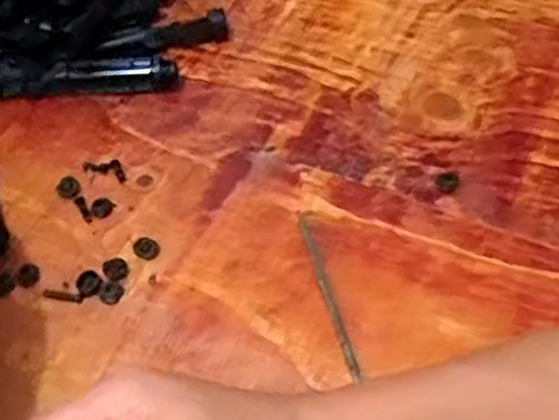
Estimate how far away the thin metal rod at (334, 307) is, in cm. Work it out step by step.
Opposite edges: (302, 214), (357, 381)
Real size: about 10.2 cm
Apparent size = sqrt((357 - 302)^2 + (381 - 214)^2) = 176 px
Focal length: about 770 px
Distance = focal length * real size / apparent size = 770 * 10.2 / 176 = 44.6 cm
